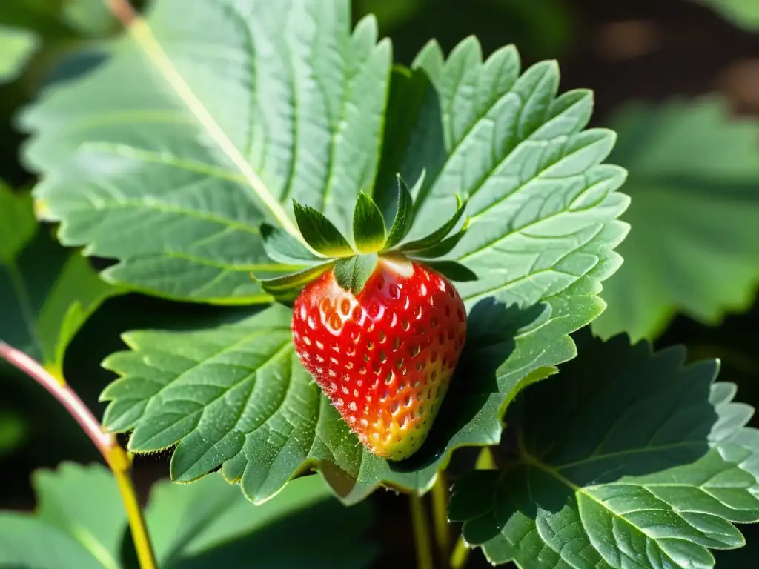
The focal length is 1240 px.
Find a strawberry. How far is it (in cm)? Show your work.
Position in the image: (375, 317)
Endpoints: (359, 194), (411, 453)
Size in the image = √((411 − 359)² + (453 − 194)²) = 264 px
Real size ≈ 4.4 cm
Depth = focal length × real size ÷ size in the image = 1240 × 4.4 ÷ 264 = 20.7 cm
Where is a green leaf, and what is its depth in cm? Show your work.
Position in the image: (505, 302)
Endpoints: (176, 476), (611, 135)
Size in the image = √((611 − 176)² + (476 − 135)²) = 553 px
Real size ≈ 9.8 cm
Depth = focal length × real size ÷ size in the image = 1240 × 9.8 ÷ 553 = 22.0 cm
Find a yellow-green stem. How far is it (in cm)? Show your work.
Position in the image: (441, 514)
Endpoints: (439, 473), (443, 558)
Size in the image = √((443 − 439)² + (558 − 473)²) = 85 px
Real size ≈ 1.7 cm
Depth = focal length × real size ÷ size in the image = 1240 × 1.7 ÷ 85 = 24.8 cm
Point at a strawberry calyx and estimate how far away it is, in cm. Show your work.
Position in the image: (362, 248)
Endpoints: (251, 274), (467, 228)
Size in the image = √((467 − 251)² + (274 − 228)²) = 221 px
Real size ≈ 3.7 cm
Depth = focal length × real size ÷ size in the image = 1240 × 3.7 ÷ 221 = 20.8 cm
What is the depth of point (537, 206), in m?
0.225
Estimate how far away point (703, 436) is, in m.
0.220
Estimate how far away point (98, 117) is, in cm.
29.9
